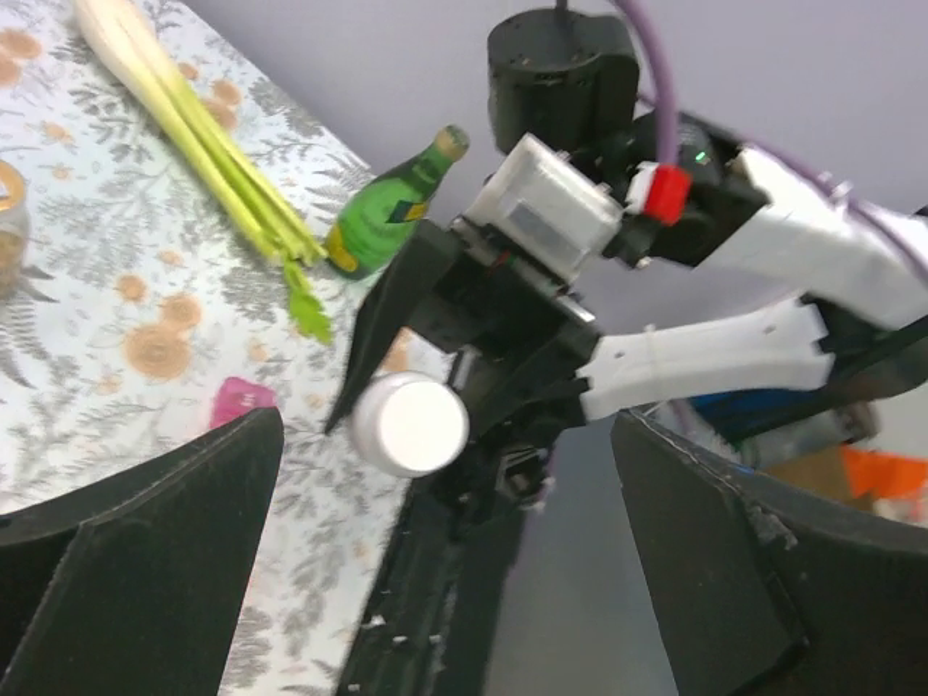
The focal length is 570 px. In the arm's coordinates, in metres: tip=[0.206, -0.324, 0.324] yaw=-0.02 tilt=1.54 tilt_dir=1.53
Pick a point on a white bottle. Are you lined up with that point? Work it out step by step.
White bottle: pixel (408, 427)
Going straight down, the gripper lands at: (143, 625)
Gap right in the image: about 0.035 m
Gap up in the image: about 0.046 m
Image right, in the arm's axes = (cos(yaw), sin(yaw)) = (cos(-0.02), sin(-0.02)) = (1.000, -0.020)
Image up, in the arm's axes = (-sin(yaw), cos(yaw)) = (0.020, 1.000)
Move = gap right * image right + gap up * image up = 0.035 * (1.000, -0.020) + 0.046 * (0.020, 1.000) = (0.036, 0.045) m
Goal = tip + move = (0.206, -0.324) + (0.036, 0.045) = (0.242, -0.279) m
Distance to move = sqrt(0.036^2 + 0.045^2) = 0.058 m
Lined up (within 0.02 m)? 0.058 >= 0.02, so no
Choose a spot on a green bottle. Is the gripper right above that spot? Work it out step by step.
Green bottle: pixel (382, 213)
Going straight down, the gripper lands at: (143, 625)
Gap right in the image: about 0.072 m
Gap up in the image: about 0.341 m
Image right, in the arm's axes = (cos(yaw), sin(yaw)) = (cos(-0.02), sin(-0.02)) = (1.000, -0.020)
Image up, in the arm's axes = (-sin(yaw), cos(yaw)) = (0.020, 1.000)
Move = gap right * image right + gap up * image up = 0.072 * (1.000, -0.020) + 0.341 * (0.020, 1.000) = (0.079, 0.340) m
Goal = tip + move = (0.206, -0.324) + (0.079, 0.340) = (0.285, 0.016) m
Distance to move = sqrt(0.079^2 + 0.340^2) = 0.349 m
Lined up (within 0.02 m)? 0.349 >= 0.02, so no
